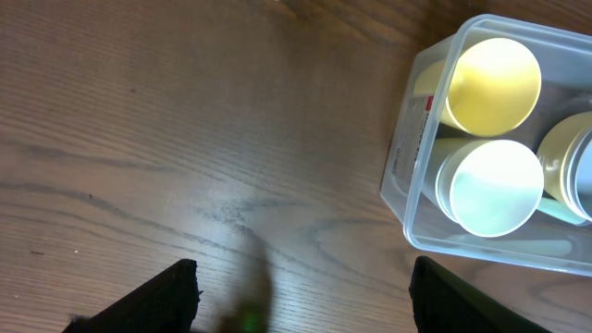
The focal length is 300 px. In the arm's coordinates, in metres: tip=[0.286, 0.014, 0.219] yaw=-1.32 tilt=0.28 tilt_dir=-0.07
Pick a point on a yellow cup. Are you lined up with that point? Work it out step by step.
Yellow cup: at (494, 92)
Where the gripper would land: (277, 156)
Error right in the image ≈ 0.194 m
Error up in the image ≈ 0.069 m
Image right, in the arm's axes = (cos(yaw), sin(yaw)) = (cos(-1.32), sin(-1.32)) = (0.248, -0.969)
Image up, in the arm's axes = (-sin(yaw), cos(yaw)) = (0.969, 0.248)
Move = error right × image right + error up × image up = 0.194 × (0.248, -0.969) + 0.069 × (0.969, 0.248) = (0.115, -0.171) m
Target = tip + move = (0.286, 0.014) + (0.115, -0.171) = (0.401, -0.157) m
Distance to move = √(0.115² + (-0.171)²) = 0.206 m
Lined up (within 0.02 m)? 0.206 ≥ 0.02, so no
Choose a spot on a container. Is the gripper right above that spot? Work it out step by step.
Container: at (447, 232)
Where the gripper would land: (277, 156)
Error right in the image ≈ 0.153 m
Error up in the image ≈ -0.058 m
Image right, in the arm's axes = (cos(yaw), sin(yaw)) = (cos(-1.32), sin(-1.32)) = (0.248, -0.969)
Image up, in the arm's axes = (-sin(yaw), cos(yaw)) = (0.969, 0.248)
Move = error right × image right + error up × image up = 0.153 × (0.248, -0.969) + (-0.058) × (0.969, 0.248) = (-0.018, -0.163) m
Target = tip + move = (0.286, 0.014) + (-0.018, -0.163) = (0.268, -0.149) m
Distance to move = √((-0.018)² + (-0.163)²) = 0.164 m
Lined up (within 0.02 m)? 0.164 ≥ 0.02, so no
